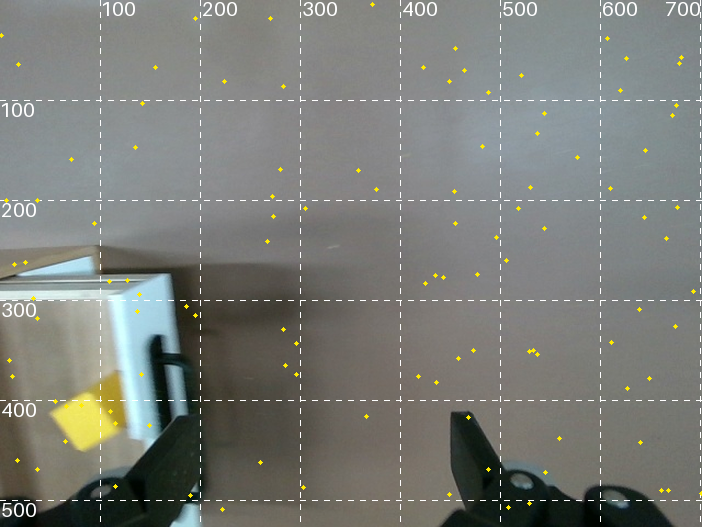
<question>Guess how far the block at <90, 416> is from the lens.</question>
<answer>16.8in</answer>
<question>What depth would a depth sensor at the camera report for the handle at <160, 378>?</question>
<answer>16.7in</answer>
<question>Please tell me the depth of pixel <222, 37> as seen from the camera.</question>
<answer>19.1in</answer>
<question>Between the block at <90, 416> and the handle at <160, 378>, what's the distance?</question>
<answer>3.3in</answer>
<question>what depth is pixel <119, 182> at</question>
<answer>21.2in</answer>
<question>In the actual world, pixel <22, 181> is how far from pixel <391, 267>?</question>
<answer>19.7in</answer>
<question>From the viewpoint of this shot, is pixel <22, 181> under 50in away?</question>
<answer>yes</answer>
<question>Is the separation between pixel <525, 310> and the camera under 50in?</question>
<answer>yes</answer>
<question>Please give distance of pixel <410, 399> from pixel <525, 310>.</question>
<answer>7.1in</answer>
